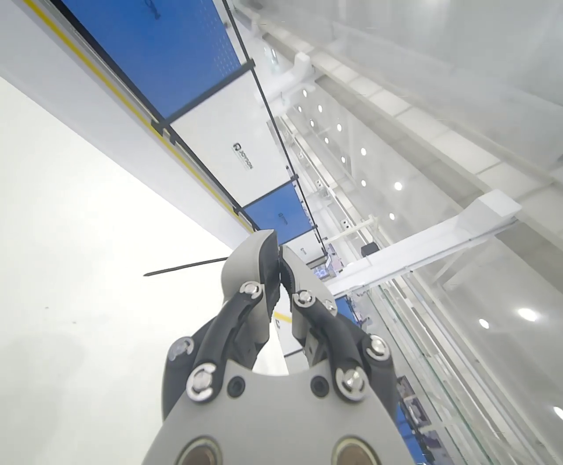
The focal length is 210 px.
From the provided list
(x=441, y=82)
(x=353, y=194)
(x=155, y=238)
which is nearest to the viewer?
(x=155, y=238)

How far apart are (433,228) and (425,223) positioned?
3.408 ft

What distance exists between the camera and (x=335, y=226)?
4854 mm

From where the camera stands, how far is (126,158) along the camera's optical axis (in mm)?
1215

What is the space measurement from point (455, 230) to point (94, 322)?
3.48m

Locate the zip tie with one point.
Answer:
(184, 267)

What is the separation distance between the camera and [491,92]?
201.0 centimetres

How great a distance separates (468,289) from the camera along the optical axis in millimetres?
3360

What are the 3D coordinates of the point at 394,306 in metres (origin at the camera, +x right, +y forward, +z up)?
(2.594, 4.405, -1.391)

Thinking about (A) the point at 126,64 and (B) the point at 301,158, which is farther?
(B) the point at 301,158

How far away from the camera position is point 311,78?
4691mm

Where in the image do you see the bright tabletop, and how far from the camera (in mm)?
(66,198), 255 mm

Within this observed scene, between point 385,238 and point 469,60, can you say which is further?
point 385,238

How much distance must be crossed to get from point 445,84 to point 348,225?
2.87 m

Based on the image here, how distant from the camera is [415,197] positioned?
141.41 inches

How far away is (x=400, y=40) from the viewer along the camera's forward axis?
8.771 feet

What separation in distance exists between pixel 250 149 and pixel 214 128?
0.36 meters

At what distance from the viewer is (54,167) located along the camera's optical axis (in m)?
0.25

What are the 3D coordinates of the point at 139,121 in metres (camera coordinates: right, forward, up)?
(-1.021, 1.477, 0.910)
